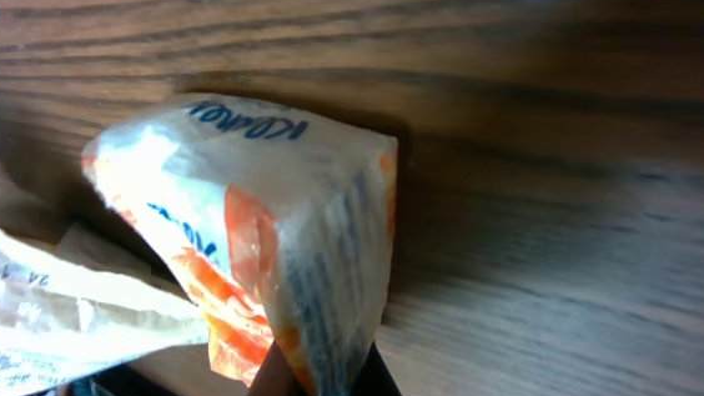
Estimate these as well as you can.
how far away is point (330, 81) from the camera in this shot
The depth is 6.5 centimeters.
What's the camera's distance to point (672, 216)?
Around 5.4 centimeters.
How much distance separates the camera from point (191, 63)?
I'd estimate 7.6 centimeters.
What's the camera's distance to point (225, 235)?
Point (225, 235) sits about 5.7 centimeters away.
